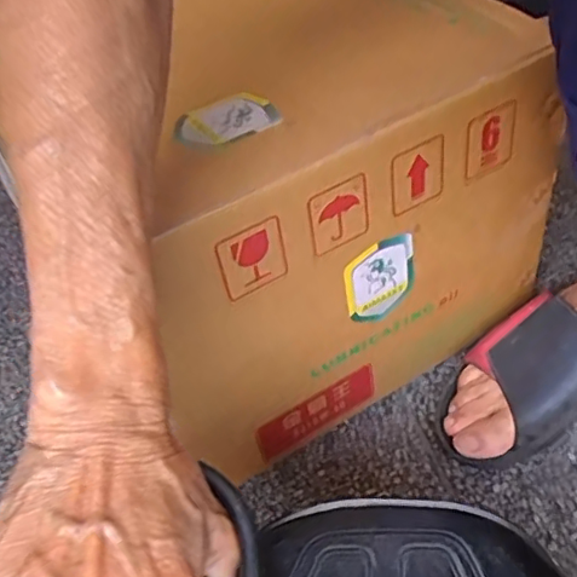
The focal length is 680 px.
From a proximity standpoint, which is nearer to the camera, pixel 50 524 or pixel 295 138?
pixel 50 524

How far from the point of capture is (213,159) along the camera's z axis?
1.197 feet

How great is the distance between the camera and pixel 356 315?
17.22 inches

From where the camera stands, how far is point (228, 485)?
0.923 feet

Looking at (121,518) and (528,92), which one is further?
(528,92)

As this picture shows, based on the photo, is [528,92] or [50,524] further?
[528,92]

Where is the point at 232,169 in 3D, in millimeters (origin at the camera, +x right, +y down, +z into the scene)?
(-27, -58, 357)

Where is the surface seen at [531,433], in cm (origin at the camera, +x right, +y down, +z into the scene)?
(16.6, 9.9, 44.2)

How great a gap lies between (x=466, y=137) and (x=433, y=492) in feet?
0.778

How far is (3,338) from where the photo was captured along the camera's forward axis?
0.631 meters

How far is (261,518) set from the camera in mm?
460

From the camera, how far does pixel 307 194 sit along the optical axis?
1.183 ft

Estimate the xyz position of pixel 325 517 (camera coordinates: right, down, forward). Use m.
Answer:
(0.017, 0.105, 0.299)

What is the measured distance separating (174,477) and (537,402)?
0.919 ft

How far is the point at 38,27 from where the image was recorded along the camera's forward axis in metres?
0.249

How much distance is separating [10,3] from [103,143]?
2.09 inches

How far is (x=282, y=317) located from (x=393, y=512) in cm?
14.7

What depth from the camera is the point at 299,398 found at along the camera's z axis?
0.460 metres

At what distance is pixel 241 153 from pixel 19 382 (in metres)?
0.334

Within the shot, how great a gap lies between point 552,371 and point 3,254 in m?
0.549

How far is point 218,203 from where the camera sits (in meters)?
0.340
